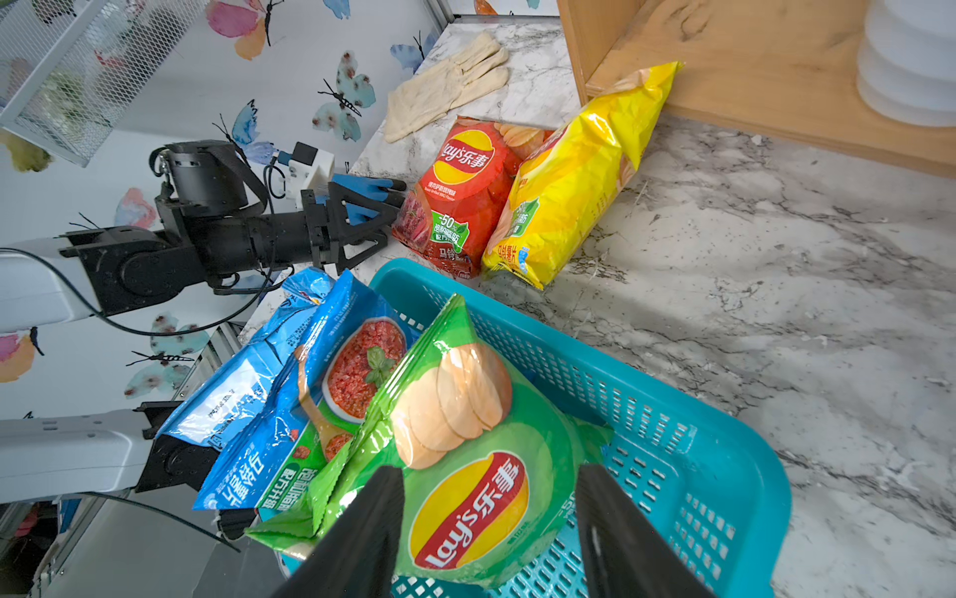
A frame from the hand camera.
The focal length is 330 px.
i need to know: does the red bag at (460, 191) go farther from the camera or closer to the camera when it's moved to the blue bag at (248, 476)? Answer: Closer.
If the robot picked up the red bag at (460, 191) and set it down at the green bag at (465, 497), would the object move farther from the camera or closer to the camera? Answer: Closer.
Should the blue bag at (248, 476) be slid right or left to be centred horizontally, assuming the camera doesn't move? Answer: Right.
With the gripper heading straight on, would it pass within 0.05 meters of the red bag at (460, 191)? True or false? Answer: True.
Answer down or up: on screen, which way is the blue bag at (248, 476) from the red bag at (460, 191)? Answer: Down.
